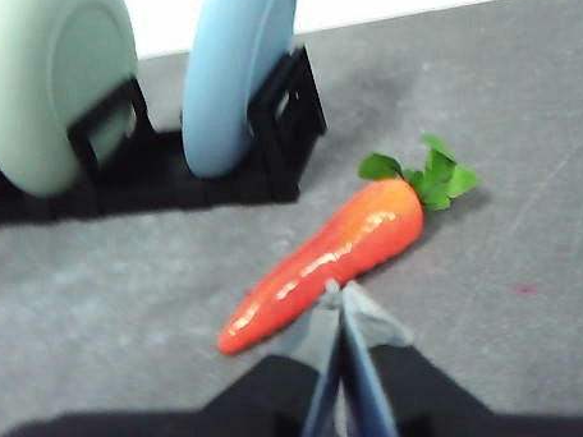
[request] Which is further off, the spot at (154, 70) or the spot at (230, 65)?
[reply] the spot at (154, 70)
[request] I'd like to know the distance between the carrot at pixel (333, 247) and the spot at (270, 153).
[reply] 11.0 cm
[request] Identify the one closer to the camera: the carrot at pixel (333, 247) or the spot at (269, 392).
[reply] the spot at (269, 392)
[request] For this image, determine the depth of the spot at (270, 153).
[reply] 40.4 cm
[request] please estimate depth for the spot at (491, 111)
[reply] 45.8 cm
[request] is the camera less than 84 cm away from the spot at (399, 143)
Answer yes or no.
[reply] yes
[request] Depth to the spot at (394, 433), please.
[reply] 7.6 cm
